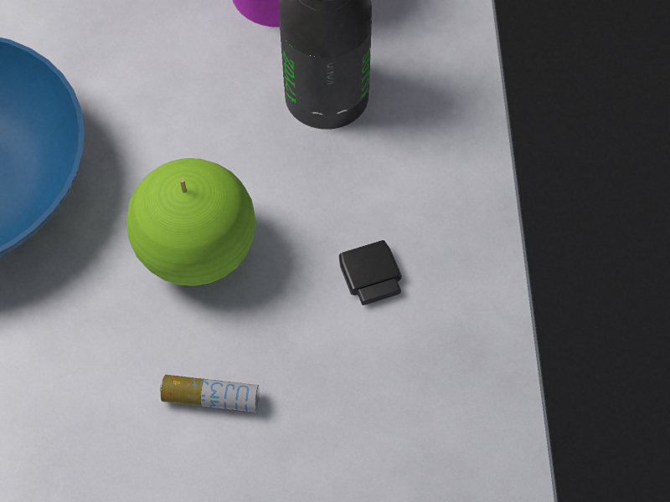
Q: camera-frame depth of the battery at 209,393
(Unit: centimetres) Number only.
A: 59.9
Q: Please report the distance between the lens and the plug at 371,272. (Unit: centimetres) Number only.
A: 63.9
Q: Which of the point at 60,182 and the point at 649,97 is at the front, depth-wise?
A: point at 60,182
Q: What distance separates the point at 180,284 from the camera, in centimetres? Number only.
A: 62.2
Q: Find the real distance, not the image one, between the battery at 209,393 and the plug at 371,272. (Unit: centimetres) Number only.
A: 11.2
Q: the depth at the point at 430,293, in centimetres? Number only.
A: 64.1
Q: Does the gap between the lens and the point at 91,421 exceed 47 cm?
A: Yes.
